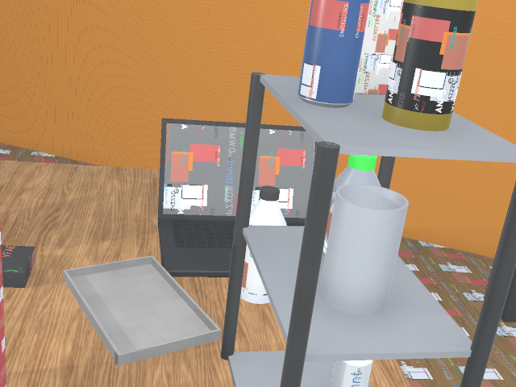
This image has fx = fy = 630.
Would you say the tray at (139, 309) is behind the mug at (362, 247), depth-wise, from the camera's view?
yes
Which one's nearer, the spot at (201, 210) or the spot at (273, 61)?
the spot at (201, 210)
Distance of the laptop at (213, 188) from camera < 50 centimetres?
no
